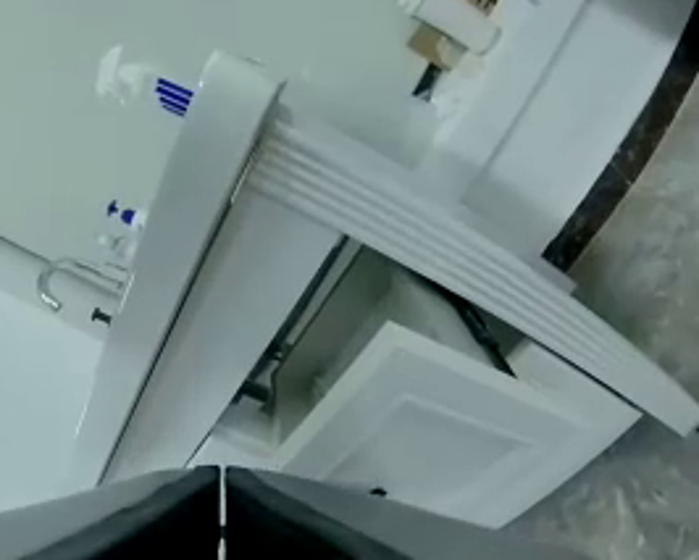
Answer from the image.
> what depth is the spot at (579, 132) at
29.1 inches.
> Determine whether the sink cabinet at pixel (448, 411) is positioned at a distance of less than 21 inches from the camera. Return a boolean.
True
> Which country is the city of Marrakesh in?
Marrakesh is in Morocco.
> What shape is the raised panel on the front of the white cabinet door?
The raised panel is rectangular.
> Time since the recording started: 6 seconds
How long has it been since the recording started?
It has been 6 seconds since the recording started.
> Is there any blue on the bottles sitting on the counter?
Yes, there are blue parts on the bottles on the counter.
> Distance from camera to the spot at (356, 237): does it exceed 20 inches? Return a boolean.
False
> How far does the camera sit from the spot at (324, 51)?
31.3 inches.
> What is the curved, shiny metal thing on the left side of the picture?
It looks like a faucet.
